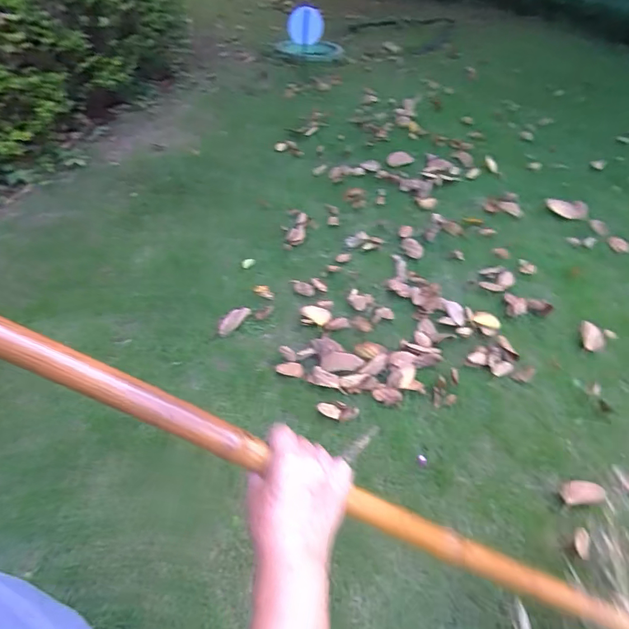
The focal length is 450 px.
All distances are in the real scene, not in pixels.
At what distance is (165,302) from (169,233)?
0.512 meters

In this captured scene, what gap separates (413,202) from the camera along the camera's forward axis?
236.7 centimetres

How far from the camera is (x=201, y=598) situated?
44.38 inches

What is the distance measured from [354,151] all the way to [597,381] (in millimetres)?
1897

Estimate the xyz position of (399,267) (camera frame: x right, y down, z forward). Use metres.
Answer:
(0.377, -0.211, 1.988)

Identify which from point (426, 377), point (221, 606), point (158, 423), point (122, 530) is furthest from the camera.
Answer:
point (426, 377)

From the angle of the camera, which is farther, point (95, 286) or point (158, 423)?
point (95, 286)

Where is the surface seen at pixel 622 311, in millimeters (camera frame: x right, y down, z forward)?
(1278, -10, 1852)

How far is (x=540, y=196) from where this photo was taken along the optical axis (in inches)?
99.46

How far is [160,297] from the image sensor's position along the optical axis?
1904 millimetres

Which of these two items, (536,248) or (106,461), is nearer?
(106,461)

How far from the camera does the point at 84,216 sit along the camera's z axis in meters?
2.361

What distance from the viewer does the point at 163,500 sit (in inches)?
51.15

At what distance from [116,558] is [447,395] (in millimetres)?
1096

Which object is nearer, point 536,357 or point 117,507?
point 117,507

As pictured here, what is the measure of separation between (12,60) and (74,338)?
1531 mm

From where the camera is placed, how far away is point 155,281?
1985mm

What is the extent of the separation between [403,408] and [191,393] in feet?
2.390

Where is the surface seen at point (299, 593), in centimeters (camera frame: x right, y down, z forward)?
(-1.1, 20.2, 32.4)

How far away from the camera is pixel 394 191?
242.1 cm

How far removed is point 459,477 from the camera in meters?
1.333

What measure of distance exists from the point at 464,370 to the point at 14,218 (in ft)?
7.582

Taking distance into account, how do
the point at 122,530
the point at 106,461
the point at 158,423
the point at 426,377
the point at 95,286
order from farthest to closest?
the point at 95,286
the point at 426,377
the point at 106,461
the point at 122,530
the point at 158,423
